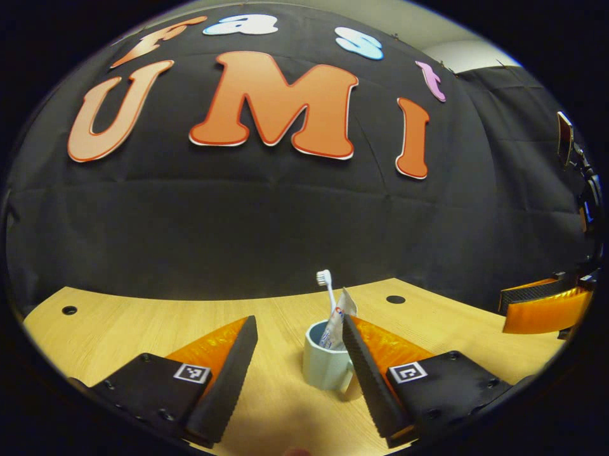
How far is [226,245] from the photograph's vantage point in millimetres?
424

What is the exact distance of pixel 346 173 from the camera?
0.484 meters

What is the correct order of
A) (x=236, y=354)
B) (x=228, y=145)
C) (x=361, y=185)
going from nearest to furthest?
1. (x=236, y=354)
2. (x=228, y=145)
3. (x=361, y=185)

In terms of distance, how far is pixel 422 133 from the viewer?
1.783 ft

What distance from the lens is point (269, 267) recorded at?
48.3 cm

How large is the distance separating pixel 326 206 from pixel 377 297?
343mm

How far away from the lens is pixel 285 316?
460mm

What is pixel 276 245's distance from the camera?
0.471m

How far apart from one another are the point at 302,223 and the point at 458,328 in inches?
20.67

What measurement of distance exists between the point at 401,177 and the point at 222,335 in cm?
62.1

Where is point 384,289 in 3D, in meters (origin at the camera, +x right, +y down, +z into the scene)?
(0.262, 0.228, 0.601)

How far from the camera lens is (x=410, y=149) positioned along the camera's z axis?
0.539 meters

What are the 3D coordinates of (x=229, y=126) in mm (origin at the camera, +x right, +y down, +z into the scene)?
(-154, -244, 356)

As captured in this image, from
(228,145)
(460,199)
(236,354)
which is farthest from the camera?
(460,199)

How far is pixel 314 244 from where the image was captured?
20.10 inches

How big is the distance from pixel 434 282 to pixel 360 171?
700 mm

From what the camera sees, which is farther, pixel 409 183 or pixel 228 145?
pixel 409 183

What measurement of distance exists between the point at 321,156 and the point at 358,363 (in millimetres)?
458

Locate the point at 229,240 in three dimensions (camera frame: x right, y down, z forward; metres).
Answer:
(-0.165, 0.032, 0.424)

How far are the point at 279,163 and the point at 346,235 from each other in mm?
271

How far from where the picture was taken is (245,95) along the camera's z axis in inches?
13.57

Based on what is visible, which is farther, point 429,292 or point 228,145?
point 429,292

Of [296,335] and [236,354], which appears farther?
[296,335]
